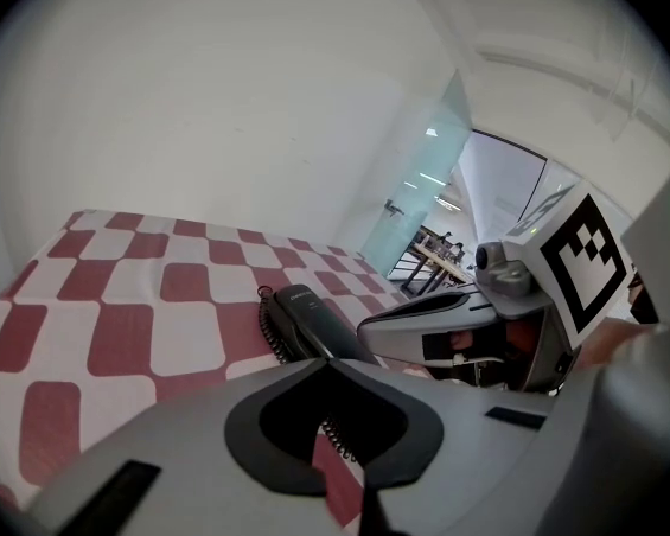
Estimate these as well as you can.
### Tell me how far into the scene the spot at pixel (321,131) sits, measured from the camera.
83.5 cm

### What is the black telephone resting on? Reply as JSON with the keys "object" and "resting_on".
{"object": "black telephone", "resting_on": "checkered tablecloth"}

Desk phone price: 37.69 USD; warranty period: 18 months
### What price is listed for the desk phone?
The desk phone is listed at 37.69 USD.

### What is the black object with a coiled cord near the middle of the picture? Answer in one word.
Telephone

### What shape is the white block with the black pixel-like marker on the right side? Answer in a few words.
Cube-shaped

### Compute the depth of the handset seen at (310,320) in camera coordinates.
18.1 cm

